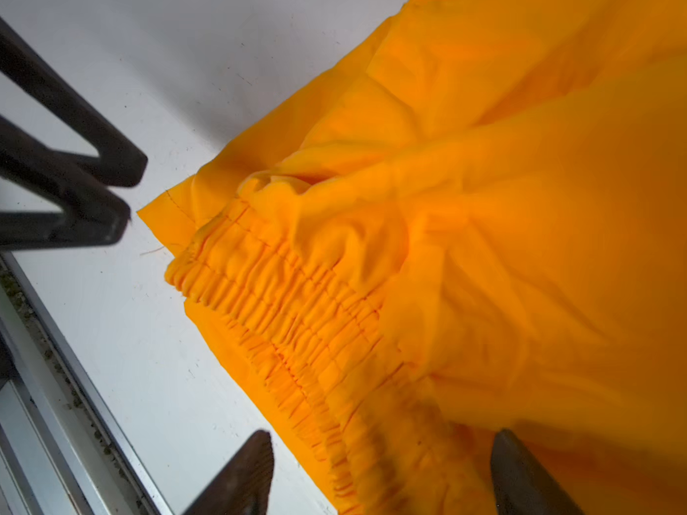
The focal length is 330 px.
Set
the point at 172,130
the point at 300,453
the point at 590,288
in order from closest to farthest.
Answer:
the point at 590,288, the point at 300,453, the point at 172,130

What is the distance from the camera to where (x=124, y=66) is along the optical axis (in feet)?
0.956

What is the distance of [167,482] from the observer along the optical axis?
208 millimetres

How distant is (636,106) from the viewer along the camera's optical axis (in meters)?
0.108

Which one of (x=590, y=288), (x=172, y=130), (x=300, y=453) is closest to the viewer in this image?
(x=590, y=288)

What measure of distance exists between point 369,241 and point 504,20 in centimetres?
9.9

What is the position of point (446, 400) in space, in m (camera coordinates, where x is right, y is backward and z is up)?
(0.038, -0.115, -0.048)

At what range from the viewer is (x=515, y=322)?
0.114 metres

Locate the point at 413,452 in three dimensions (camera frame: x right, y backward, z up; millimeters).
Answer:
(24, -110, -61)

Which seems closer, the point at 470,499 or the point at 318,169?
the point at 470,499

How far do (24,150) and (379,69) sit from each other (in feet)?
0.385

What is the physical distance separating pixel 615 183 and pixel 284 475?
198 millimetres

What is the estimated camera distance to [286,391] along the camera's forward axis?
14.2 cm

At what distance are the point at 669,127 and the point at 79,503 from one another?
0.358 metres

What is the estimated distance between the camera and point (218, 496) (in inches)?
2.87

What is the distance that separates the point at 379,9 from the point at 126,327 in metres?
0.257

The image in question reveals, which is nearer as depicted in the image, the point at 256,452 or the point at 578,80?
the point at 256,452

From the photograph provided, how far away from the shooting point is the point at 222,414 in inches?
7.96

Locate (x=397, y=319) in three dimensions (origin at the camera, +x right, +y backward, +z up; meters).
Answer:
(0.021, -0.120, -0.021)

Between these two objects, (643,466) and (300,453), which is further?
(300,453)

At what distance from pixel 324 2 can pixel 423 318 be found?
0.220 meters

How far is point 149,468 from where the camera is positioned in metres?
0.214

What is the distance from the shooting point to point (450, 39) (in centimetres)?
13.0
